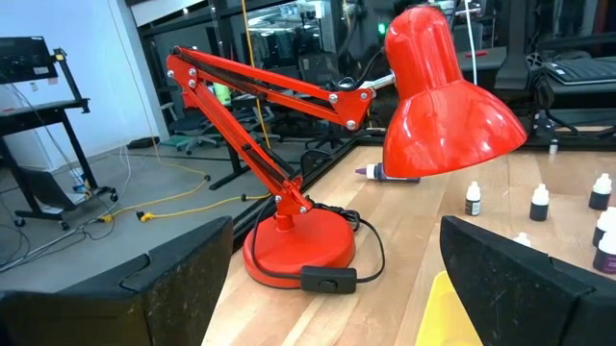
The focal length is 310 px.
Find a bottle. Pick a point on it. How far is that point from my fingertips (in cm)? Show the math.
Where the fingertips would meet: pixel (339, 230), depth: about 11.0 cm
Bottle: pixel (474, 192), depth: about 43.3 cm
Forward = object depth - fingertip depth = 43.3 - 11.0 = 32.3 cm
Right of the fingertips: about 21.8 cm
Down from the fingertips: about 0.4 cm
Distance = sqrt(forward^2 + right^2 + down^2) = sqrt(32.3^2 + 21.8^2 + 0.4^2) = 39.0 cm
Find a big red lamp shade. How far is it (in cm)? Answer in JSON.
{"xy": [454, 129], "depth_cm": 24.0}
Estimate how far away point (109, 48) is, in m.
3.572
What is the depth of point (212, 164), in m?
3.483
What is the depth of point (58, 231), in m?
2.298
